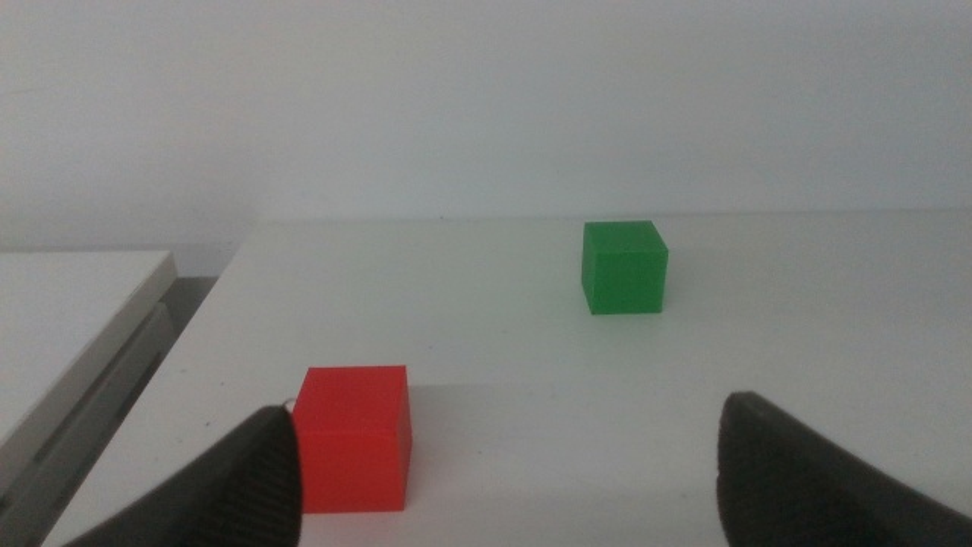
(1) Suppose a haze effect is added that grows stronger toward the top of the picture; which of the green cube at pixel (623,266) or the red cube at pixel (353,435) looks hazier?
Solution: the green cube
(2) Is the gripper's left side, from the camera's view, the side facing the green cube at pixel (623,266)?
Solution: no
(3) Which gripper side, right or left, should face away from the green cube at pixel (623,266) for a sideways push, as the camera sees it?
Solution: left
(4) Suppose a depth sensor's output is colored so far things are bright and near things are dark. Which of the red cube at pixel (353,435) or the green cube at pixel (623,266) shows up darker?
Solution: the red cube
